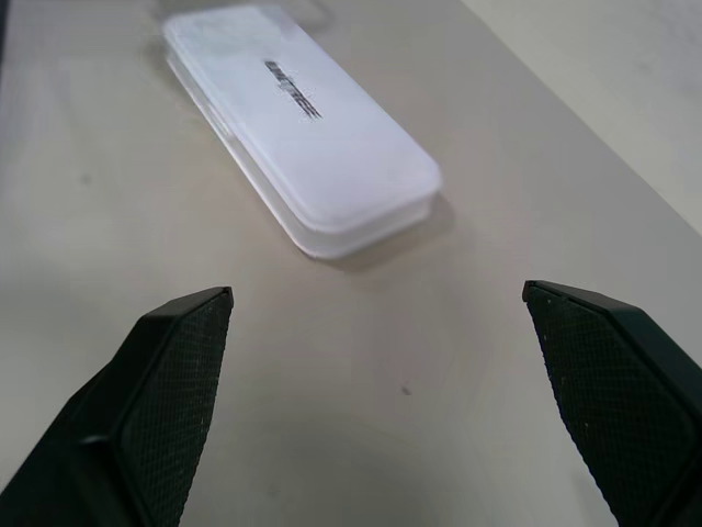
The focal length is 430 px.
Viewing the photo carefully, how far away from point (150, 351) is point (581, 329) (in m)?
0.075

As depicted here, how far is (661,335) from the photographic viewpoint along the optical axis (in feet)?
0.223

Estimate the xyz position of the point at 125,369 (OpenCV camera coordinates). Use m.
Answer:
(-0.033, 0.016, 0.064)

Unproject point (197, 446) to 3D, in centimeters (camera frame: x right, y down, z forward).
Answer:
(-2.7, 3.4, 8.0)

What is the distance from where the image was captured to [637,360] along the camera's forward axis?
0.213 feet

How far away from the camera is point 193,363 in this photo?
3.02 inches

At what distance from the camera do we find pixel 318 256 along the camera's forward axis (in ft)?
0.712

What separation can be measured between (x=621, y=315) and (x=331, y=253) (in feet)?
0.512

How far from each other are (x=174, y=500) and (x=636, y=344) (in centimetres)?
7.7

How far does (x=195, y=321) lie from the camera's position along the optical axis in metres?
0.079

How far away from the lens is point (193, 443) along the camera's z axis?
0.077 metres

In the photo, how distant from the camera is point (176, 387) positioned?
69 mm

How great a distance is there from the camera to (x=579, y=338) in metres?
0.080

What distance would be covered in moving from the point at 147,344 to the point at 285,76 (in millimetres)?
219

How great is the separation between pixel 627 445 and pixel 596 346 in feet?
0.053

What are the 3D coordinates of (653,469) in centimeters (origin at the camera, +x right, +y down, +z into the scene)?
(4.4, 2.9, 6.1)

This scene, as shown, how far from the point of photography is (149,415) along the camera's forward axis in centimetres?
6.1
